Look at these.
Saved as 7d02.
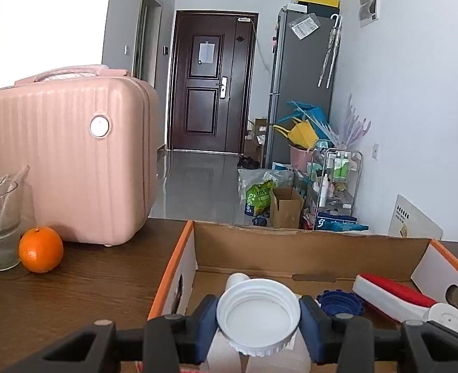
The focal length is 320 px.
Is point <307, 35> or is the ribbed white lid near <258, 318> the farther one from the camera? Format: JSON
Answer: {"result": "point <307, 35>"}
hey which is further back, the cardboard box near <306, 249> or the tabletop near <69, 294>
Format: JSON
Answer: {"result": "cardboard box"}
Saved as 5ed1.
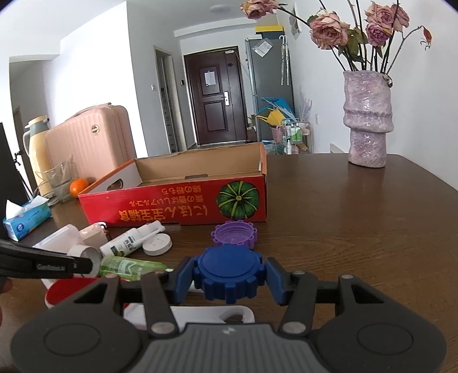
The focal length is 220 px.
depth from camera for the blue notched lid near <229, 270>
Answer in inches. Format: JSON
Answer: {"result_in": 4.6}
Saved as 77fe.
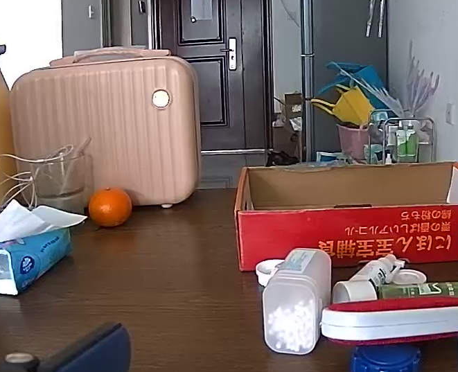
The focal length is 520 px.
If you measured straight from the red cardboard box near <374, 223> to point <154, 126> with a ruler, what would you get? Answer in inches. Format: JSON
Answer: {"result_in": 15.2}
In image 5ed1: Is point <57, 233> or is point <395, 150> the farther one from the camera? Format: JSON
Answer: {"result": "point <395, 150>"}
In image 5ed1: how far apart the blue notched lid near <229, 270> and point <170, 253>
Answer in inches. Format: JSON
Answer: {"result_in": 6.9}
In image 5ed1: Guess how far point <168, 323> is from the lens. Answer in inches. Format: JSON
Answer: {"result_in": 2.1}
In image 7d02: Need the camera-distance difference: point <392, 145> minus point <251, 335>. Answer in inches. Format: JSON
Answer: {"result_in": 54.7}
